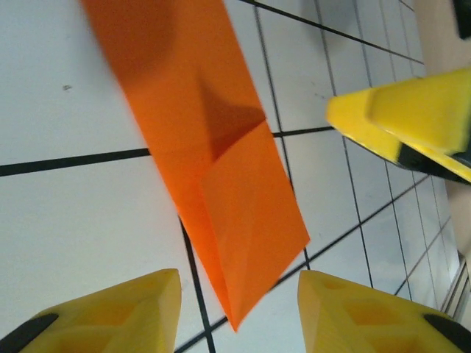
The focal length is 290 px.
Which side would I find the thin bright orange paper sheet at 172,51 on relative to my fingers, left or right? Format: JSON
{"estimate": "left"}
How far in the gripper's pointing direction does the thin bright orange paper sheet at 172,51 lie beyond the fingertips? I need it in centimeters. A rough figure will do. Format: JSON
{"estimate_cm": 11}
